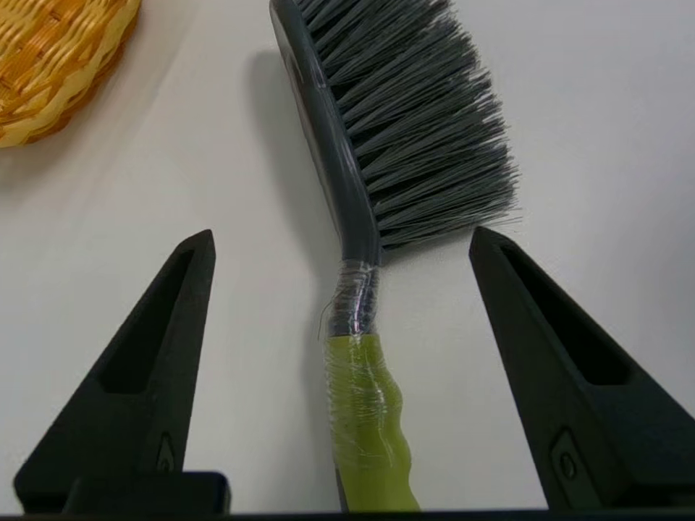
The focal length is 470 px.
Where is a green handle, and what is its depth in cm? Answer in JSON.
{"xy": [365, 395], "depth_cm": 17.2}
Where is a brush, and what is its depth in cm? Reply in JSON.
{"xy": [400, 111], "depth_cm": 19.1}
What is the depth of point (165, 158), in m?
0.231
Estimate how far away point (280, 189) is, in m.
0.221
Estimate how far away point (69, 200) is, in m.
0.231
